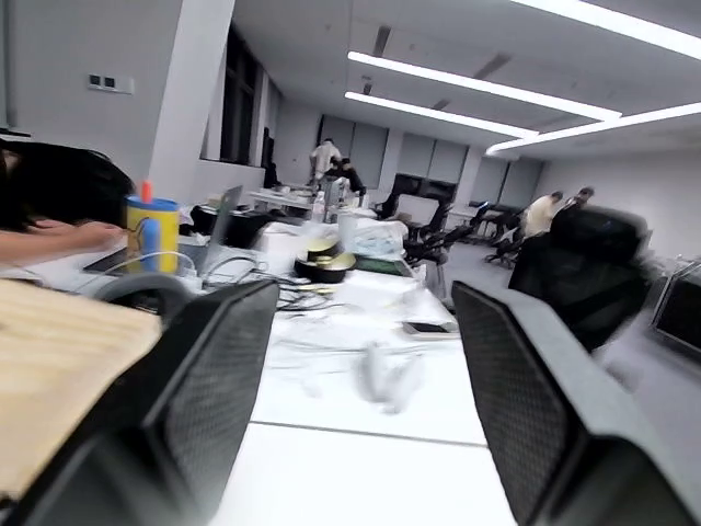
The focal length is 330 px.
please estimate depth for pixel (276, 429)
Approximately 0.412 metres.
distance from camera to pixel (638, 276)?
Approximately 1.171 metres.
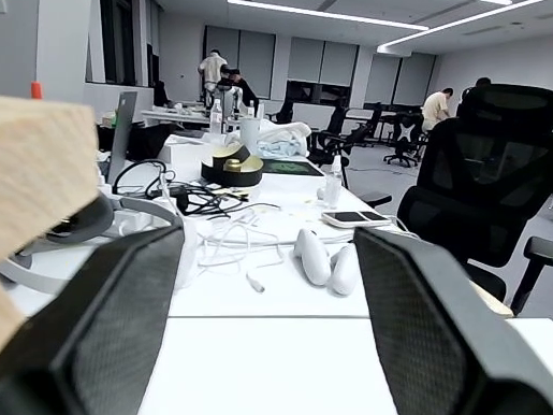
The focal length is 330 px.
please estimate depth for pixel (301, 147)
Approximately 1.583 metres.
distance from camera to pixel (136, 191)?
Approximately 0.770 metres.
